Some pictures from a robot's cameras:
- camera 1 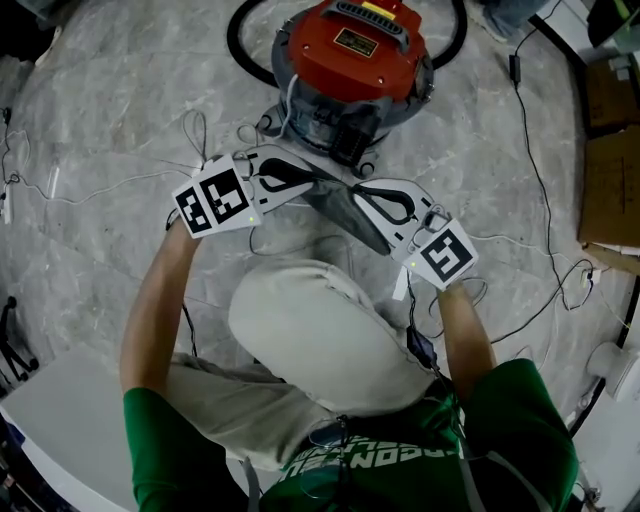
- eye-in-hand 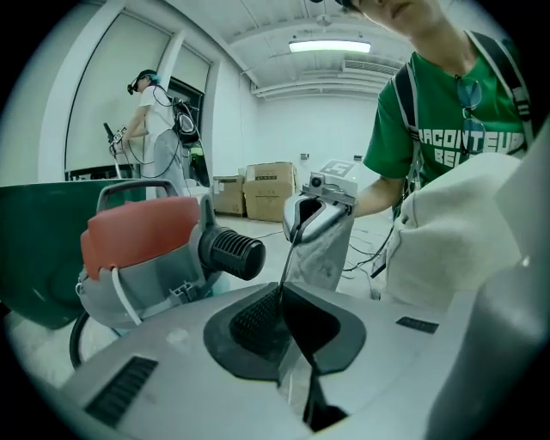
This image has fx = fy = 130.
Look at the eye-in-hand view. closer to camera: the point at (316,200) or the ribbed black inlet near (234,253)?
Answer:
ribbed black inlet near (234,253)
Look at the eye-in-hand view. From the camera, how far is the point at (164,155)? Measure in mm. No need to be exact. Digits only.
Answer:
681
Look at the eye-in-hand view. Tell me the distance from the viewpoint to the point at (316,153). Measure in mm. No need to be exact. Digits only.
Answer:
2508
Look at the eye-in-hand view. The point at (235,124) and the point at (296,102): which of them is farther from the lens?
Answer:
point at (296,102)
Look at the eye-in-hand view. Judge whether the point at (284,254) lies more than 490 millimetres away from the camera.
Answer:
Yes.
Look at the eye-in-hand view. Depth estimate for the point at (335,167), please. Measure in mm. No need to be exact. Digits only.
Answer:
226
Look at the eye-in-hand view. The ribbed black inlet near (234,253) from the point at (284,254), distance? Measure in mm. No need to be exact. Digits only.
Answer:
731
